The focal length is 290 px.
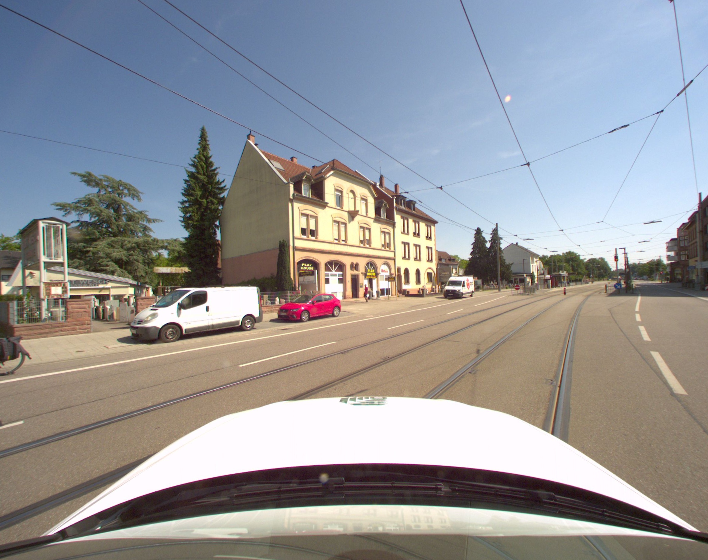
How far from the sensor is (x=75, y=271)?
2366cm

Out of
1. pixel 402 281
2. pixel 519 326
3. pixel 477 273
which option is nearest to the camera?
pixel 519 326

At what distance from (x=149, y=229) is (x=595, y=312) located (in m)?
75.1

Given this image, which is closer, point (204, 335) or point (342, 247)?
point (204, 335)

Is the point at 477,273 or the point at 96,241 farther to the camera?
the point at 477,273

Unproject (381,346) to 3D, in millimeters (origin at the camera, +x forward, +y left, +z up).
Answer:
(7795, -747, -1747)

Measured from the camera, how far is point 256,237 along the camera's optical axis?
2778 centimetres

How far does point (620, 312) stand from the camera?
42.9 feet

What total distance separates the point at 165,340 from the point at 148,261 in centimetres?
5513

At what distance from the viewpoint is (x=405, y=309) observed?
72.4 feet

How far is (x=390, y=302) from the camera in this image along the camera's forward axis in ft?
95.3

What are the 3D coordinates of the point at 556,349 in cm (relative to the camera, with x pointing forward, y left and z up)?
(652, -463, -156)

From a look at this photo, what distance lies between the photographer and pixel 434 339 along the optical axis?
337 inches

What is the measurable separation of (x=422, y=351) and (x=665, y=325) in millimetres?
8883

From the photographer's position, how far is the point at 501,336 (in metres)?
8.53

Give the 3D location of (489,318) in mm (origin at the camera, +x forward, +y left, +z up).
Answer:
(13184, -6194, -1727)

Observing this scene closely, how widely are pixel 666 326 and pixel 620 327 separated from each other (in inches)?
58.9

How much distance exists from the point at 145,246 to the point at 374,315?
60.7 metres

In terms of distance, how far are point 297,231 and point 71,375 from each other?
776 inches

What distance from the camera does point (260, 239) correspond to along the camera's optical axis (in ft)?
89.7

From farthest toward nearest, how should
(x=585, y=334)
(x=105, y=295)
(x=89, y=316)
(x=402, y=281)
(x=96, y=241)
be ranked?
(x=96, y=241) → (x=402, y=281) → (x=105, y=295) → (x=89, y=316) → (x=585, y=334)

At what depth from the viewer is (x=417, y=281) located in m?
41.8

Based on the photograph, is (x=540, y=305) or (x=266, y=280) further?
(x=266, y=280)
